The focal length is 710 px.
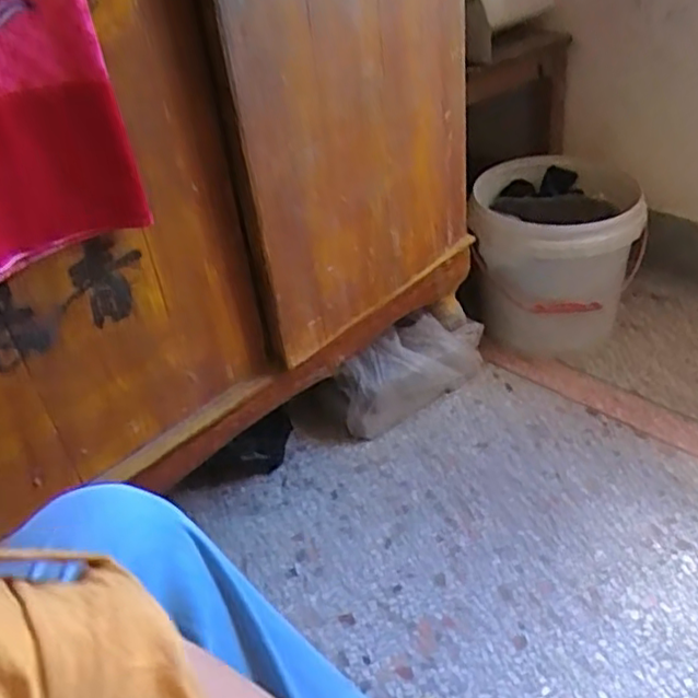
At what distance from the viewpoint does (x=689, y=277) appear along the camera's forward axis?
1298 mm

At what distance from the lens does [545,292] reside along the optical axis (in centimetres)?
109.8

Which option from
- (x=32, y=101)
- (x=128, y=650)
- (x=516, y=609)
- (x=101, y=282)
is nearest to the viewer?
(x=128, y=650)

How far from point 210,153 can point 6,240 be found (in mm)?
225

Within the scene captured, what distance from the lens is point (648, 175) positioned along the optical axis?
1.263 metres

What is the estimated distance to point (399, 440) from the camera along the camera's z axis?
1067 mm

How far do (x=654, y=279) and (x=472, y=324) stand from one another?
446 mm

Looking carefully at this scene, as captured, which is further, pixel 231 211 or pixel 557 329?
pixel 557 329

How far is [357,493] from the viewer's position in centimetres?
98.8

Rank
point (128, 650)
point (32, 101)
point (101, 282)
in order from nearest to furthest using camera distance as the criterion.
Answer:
point (128, 650), point (32, 101), point (101, 282)

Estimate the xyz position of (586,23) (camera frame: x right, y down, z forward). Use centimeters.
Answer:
(40.6, -55.6, 119.4)

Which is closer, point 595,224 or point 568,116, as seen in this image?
point 595,224

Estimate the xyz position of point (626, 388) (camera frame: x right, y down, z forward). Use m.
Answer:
(0.436, 0.063, 1.111)

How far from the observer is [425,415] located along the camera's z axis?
3.624ft

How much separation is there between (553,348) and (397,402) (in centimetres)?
29.8

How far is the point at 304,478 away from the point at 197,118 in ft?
1.776

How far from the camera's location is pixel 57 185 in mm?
579

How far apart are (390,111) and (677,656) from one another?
2.259 feet

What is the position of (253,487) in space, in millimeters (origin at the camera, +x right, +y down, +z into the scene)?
(-135, 195, 1005)

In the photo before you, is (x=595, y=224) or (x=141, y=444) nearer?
(x=141, y=444)

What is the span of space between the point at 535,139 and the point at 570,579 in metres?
0.794

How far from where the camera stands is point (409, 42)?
810 mm

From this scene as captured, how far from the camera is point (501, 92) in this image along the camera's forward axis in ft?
3.958
